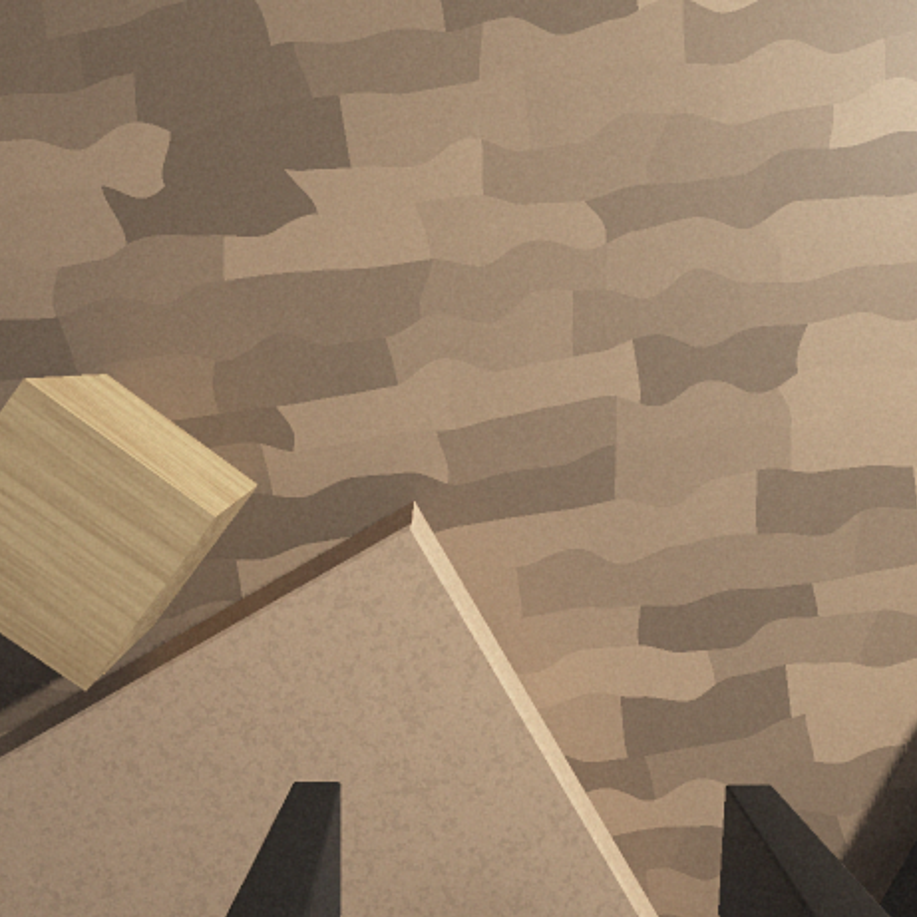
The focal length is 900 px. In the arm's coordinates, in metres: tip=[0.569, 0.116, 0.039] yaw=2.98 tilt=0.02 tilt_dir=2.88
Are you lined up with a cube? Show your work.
Cube: pixel (76, 522)
Going straight down, the gripper lands at: (478, 589)
Gap right in the image ≈ -0.074 m
Gap up in the image ≈ 0.022 m
Image right, in the arm's axes = (cos(yaw), sin(yaw)) = (cos(2.98), sin(2.98)) = (-0.987, 0.161)
Image up, in the arm's axes = (-sin(yaw), cos(yaw)) = (-0.161, -0.987)
Move = gap right × image right + gap up × image up = -0.074 × (-0.987, 0.161) + 0.022 × (-0.161, -0.987) = (0.069, -0.034) m
Goal = tip + move = (0.569, 0.116) + (0.069, -0.034) = (0.638, 0.082) m
Length of the move = √(0.069² + (-0.034)²) = 0.077 m
Lined up (within 0.02 m)? 0.077 ≥ 0.02, so no
